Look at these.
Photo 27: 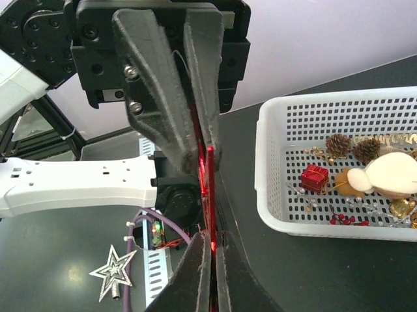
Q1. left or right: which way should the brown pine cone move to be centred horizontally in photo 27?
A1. Left.

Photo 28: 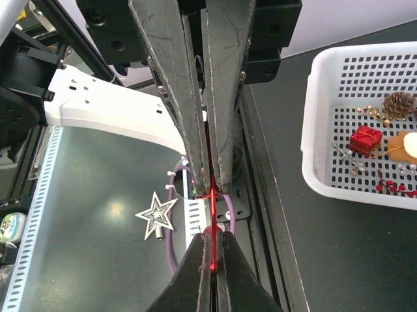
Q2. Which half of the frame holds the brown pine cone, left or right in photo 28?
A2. Right.

